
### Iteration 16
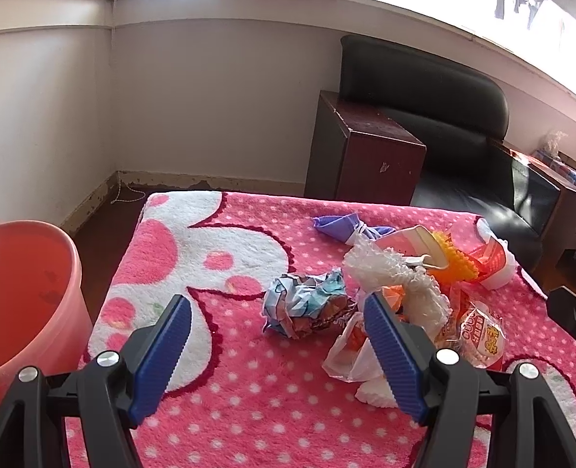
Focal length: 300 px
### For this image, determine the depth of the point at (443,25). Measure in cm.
94 centimetres


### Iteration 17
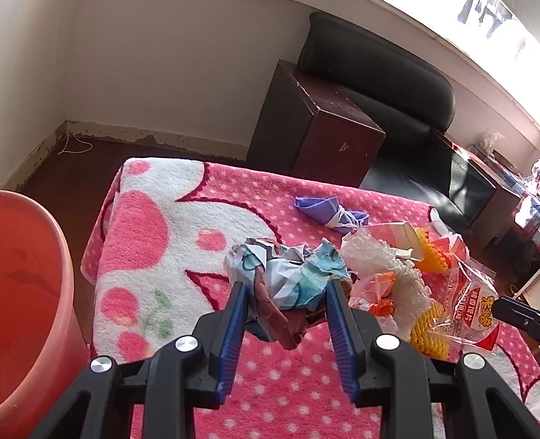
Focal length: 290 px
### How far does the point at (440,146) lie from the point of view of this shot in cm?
108 centimetres

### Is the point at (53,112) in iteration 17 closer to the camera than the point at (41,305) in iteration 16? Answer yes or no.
No

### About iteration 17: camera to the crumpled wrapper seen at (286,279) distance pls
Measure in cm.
13 centimetres

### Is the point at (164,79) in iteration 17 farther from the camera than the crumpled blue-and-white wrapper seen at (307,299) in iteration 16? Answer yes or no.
Yes

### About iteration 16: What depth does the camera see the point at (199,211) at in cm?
36 centimetres

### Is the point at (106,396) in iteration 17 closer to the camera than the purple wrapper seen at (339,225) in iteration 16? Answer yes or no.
Yes

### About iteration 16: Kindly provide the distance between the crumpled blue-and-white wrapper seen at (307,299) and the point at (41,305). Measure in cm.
35 centimetres

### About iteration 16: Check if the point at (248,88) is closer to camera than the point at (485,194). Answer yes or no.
No

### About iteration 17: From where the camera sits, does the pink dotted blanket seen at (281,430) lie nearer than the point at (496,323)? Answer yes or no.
Yes

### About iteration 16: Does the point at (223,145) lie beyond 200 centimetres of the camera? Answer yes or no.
No

